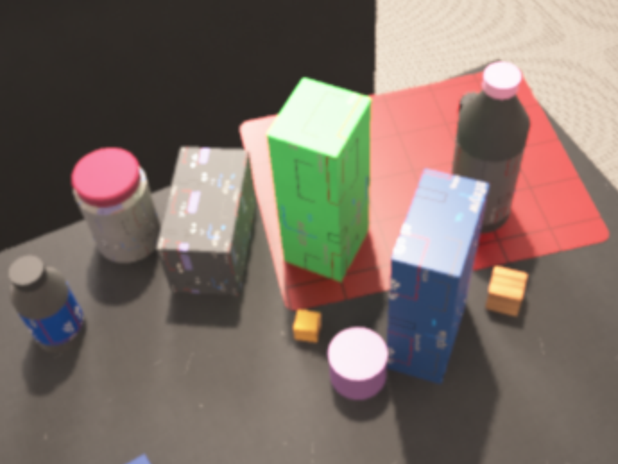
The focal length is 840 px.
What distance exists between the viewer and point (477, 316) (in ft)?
2.616

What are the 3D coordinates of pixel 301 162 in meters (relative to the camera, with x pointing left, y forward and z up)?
(0.006, 0.703, 0.058)

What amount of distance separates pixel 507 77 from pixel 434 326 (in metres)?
0.220

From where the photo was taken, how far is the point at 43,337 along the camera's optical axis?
773 millimetres

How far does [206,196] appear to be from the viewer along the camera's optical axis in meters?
0.804

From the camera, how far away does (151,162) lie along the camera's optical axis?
1337mm

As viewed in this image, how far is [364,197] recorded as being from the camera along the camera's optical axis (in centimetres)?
80.2

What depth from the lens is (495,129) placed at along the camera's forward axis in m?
0.741

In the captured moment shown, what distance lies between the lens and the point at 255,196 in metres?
0.886

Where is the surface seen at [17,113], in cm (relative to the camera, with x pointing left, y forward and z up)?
(39.9, 115.4, 16.1)

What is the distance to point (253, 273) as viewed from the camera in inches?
33.03

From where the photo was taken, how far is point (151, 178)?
4.476 ft

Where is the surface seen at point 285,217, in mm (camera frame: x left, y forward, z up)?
(22, 780, 13)

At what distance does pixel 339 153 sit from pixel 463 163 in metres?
0.157
